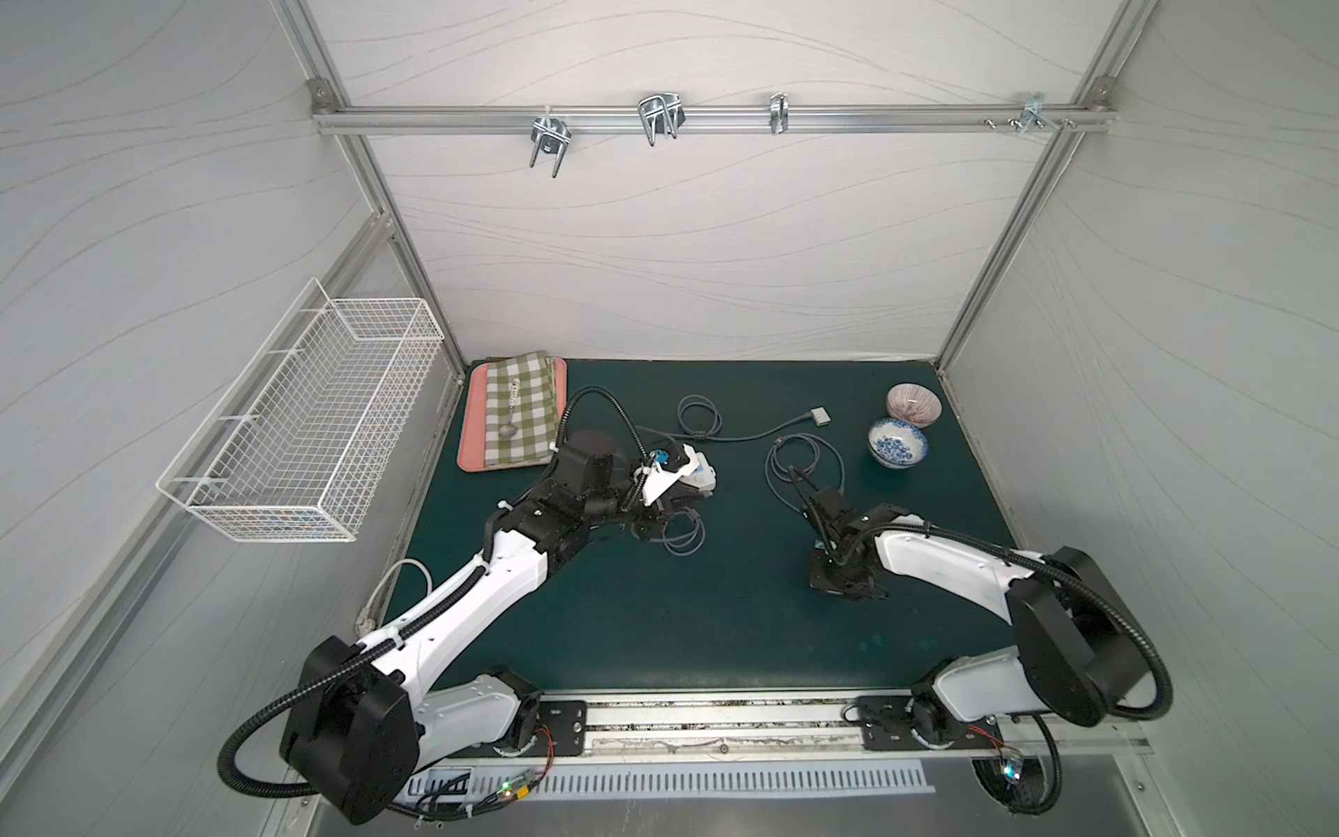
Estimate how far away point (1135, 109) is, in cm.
76.9
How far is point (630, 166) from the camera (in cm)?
90.2
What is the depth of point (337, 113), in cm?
78.9
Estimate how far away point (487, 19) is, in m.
0.732
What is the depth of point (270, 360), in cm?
68.3
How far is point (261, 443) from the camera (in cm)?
64.2
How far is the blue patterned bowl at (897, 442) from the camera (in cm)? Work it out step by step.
Endpoints: (876, 422), (918, 463)
True span ≈ 11.6 cm
Span in the image = √((918 − 876)² + (463 − 422)²) = 59 px
Focal length ≈ 510 px
Distance from the camera = focal length × true span ÷ span in the image = 510 × 11.6 ÷ 59 = 100.3 cm
